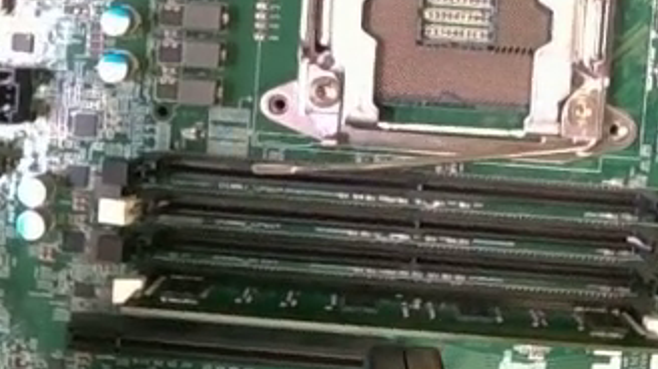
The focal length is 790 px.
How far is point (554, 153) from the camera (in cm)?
21.7
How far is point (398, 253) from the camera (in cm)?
21.8
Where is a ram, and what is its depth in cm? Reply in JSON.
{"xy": [305, 297], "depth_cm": 20.8}
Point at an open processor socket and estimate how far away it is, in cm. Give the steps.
Position in the image: (456, 13)
Opposite edges: (302, 4), (612, 27)
Apparent size = sqrt((612 - 302)^2 + (27 - 4)^2) = 311 px
True size ≈ 8.4 cm
Depth = focal length * true size / apparent size = 790 * 8.4 / 311 = 21.3 cm
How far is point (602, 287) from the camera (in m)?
0.218
